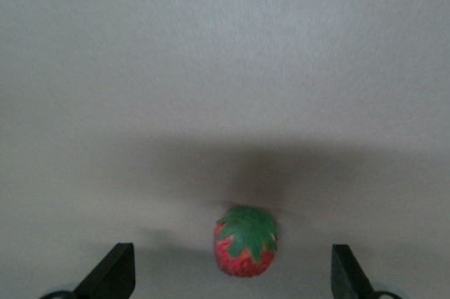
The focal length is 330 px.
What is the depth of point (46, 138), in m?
0.172
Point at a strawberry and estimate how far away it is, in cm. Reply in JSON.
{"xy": [245, 234], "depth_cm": 15.1}
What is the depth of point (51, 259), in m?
0.179
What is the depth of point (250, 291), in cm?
17.7
